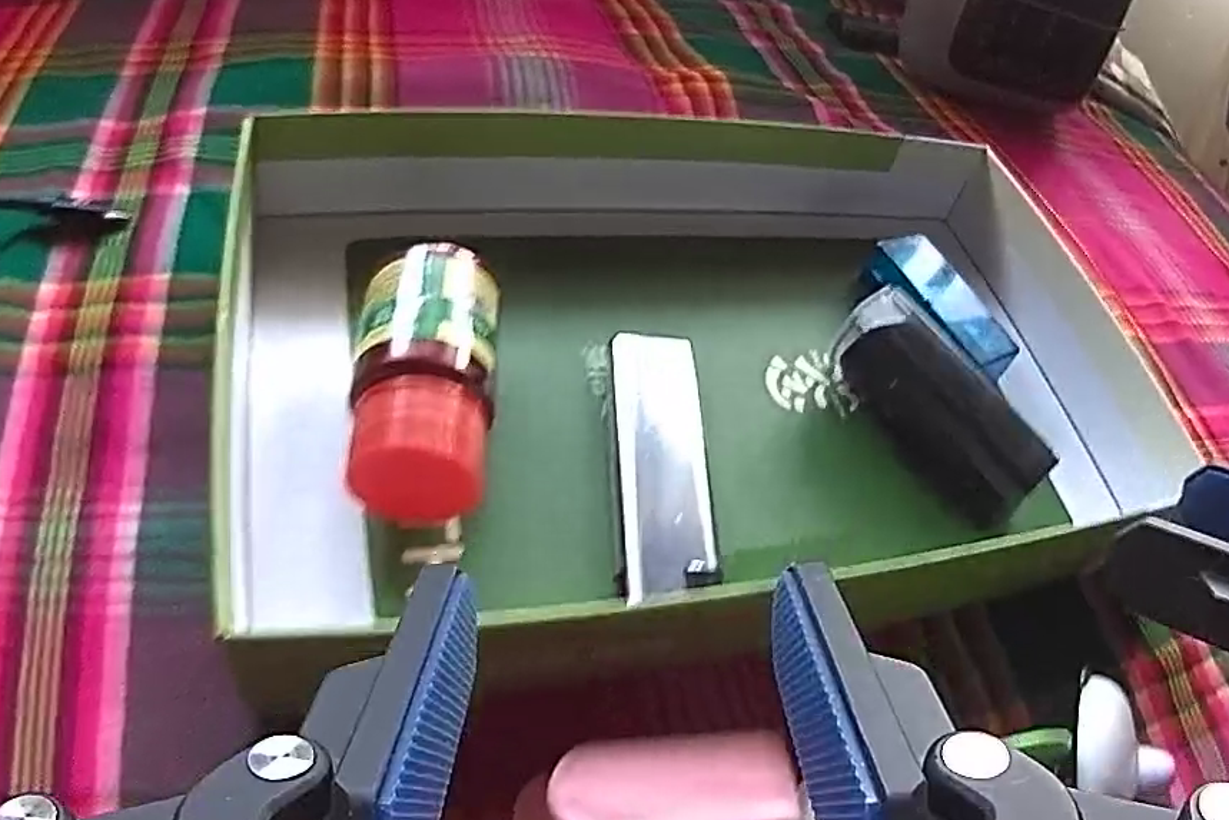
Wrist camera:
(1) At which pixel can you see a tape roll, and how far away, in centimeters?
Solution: I'd need a view that shows the tape roll, and this one doesn't.
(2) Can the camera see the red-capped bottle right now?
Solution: yes
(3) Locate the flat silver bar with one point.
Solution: (x=664, y=470)
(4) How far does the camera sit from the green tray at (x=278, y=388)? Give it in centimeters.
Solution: In camera coordinates, the green tray at (x=278, y=388) has a depth of 19.7 centimeters.
